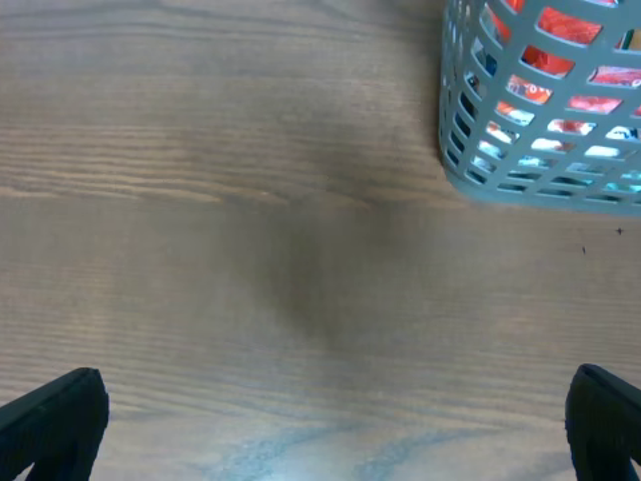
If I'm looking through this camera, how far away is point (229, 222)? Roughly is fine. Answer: 39 centimetres.
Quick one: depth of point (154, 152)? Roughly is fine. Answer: 42 centimetres.
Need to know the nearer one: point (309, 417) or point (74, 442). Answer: Point (74, 442).
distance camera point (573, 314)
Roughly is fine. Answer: 36 centimetres.
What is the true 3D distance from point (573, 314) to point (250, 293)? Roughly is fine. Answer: 27 centimetres.
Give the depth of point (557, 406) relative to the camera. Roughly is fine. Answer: 33 centimetres.
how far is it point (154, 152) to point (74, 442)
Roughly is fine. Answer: 37 centimetres.
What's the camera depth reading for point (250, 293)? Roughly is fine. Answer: 37 centimetres.
